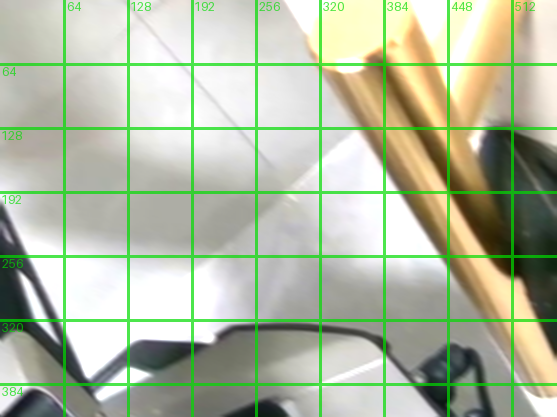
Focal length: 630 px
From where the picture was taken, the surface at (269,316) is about 90.0 centimetres away.
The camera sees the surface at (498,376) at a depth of 76.3 centimetres.
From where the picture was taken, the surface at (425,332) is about 80.1 centimetres away.
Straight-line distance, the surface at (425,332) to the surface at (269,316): 21.3 centimetres.
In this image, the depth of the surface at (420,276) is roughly 82.7 centimetres.
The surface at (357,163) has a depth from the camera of 93.1 centimetres.
